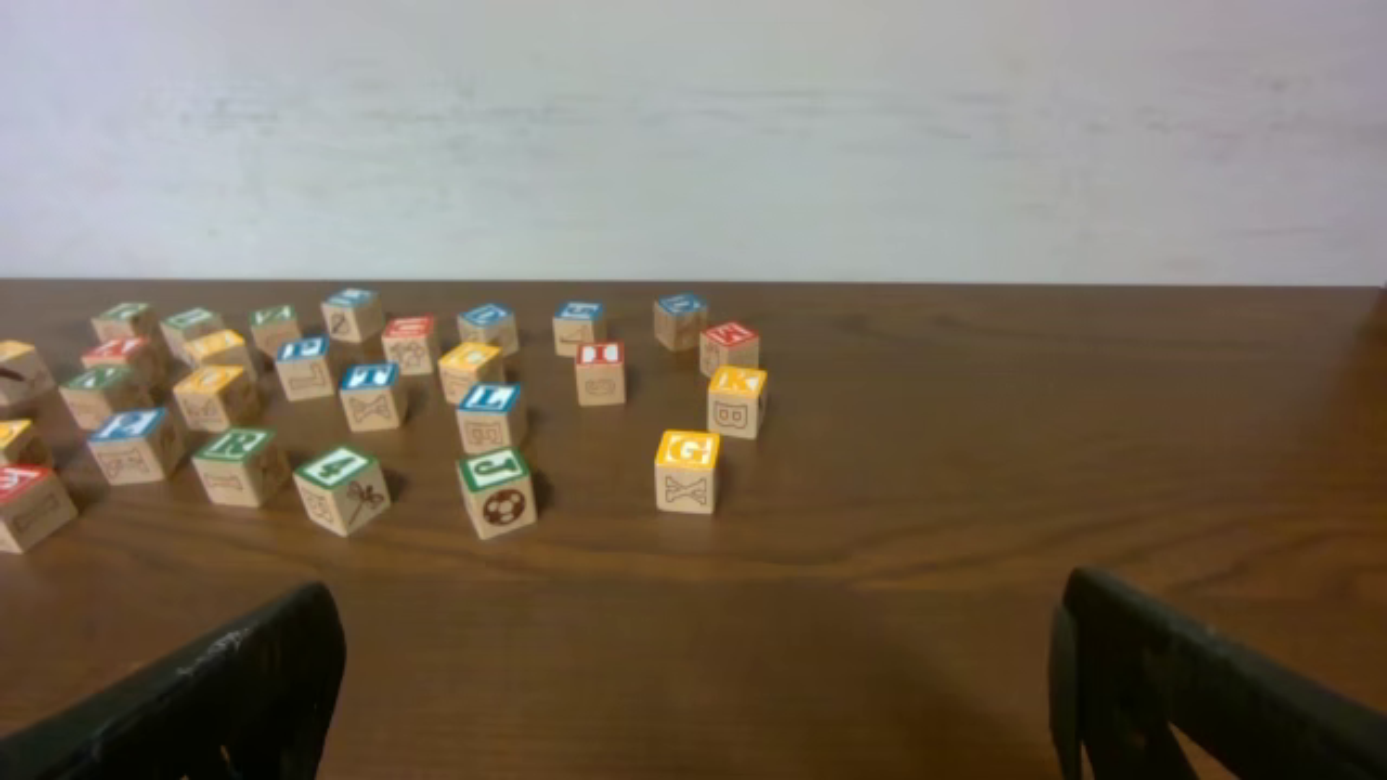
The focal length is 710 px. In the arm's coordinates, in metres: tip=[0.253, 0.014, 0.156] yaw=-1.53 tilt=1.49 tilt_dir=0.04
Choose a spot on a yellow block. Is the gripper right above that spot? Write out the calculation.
Yellow block: at (688, 469)
Where the gripper would land: below the picture
Offset right in the picture ≈ -0.004 m
Offset up in the picture ≈ 0.217 m
Picture right, in the arm's axes = (cos(yaw), sin(yaw)) = (cos(-1.53), sin(-1.53)) = (0.041, -0.999)
Picture up, in the arm's axes = (-sin(yaw), cos(yaw)) = (0.999, 0.041)
Move = offset right × picture right + offset up × picture up = -0.004 × (0.041, -0.999) + 0.217 × (0.999, 0.041) = (0.217, 0.013) m
New position = tip + move = (0.253, 0.014) + (0.217, 0.013) = (0.470, 0.027) m
Length of the move = √(0.217² + 0.013²) = 0.217 m
Lined up (within 0.02 m)? 0.217 ≥ 0.02, so no
